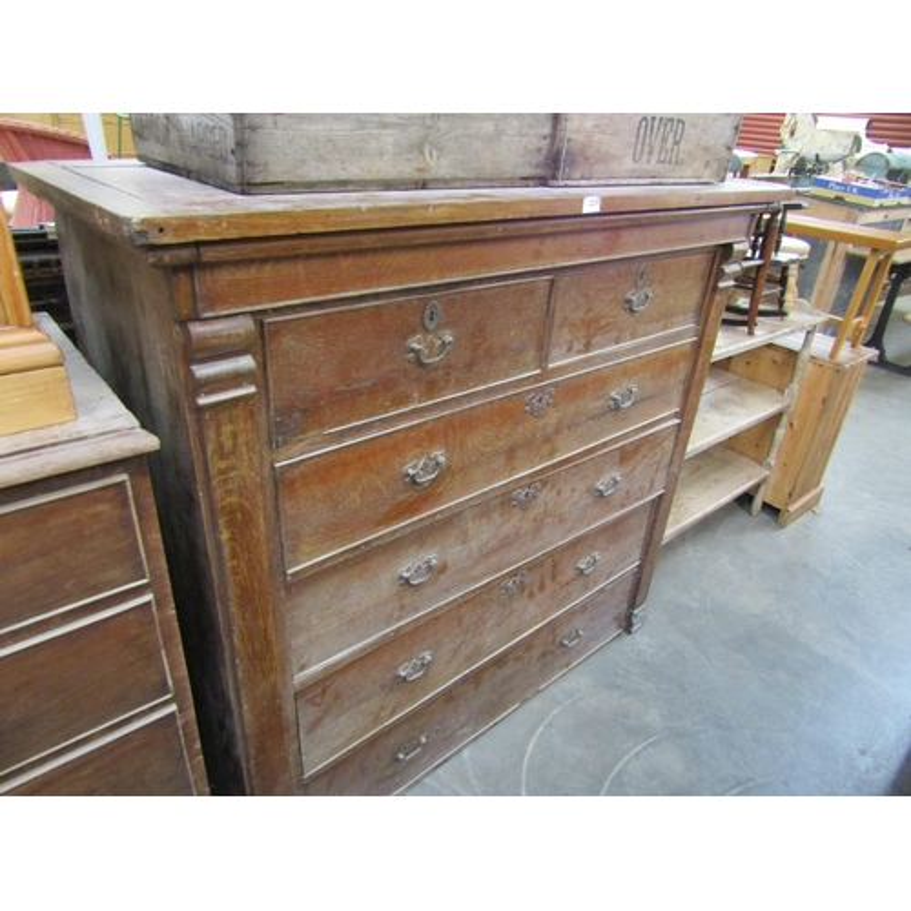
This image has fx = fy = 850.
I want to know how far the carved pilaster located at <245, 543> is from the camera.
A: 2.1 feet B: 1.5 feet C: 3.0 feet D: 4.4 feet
D
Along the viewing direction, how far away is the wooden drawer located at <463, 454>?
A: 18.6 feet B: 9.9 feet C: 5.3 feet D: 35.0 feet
C
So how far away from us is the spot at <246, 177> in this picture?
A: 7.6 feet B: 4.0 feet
B
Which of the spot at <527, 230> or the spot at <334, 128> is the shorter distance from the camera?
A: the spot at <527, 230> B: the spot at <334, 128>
B
